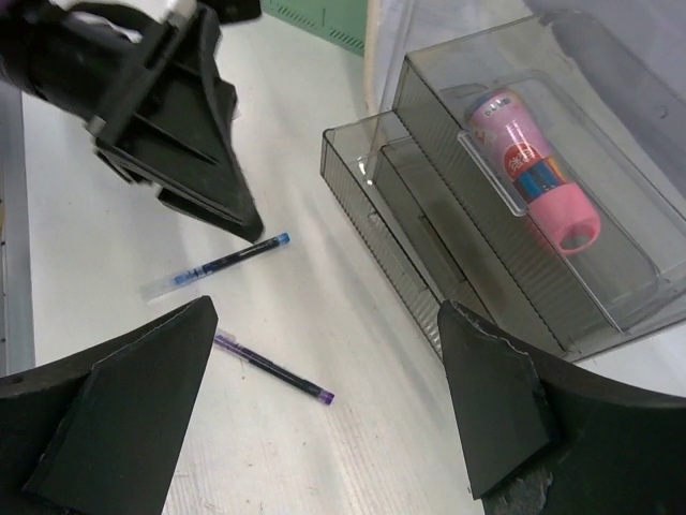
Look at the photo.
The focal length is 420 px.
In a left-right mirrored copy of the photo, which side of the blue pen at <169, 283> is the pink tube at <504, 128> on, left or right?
left

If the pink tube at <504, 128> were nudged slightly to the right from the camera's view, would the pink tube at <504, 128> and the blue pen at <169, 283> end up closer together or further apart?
further apart

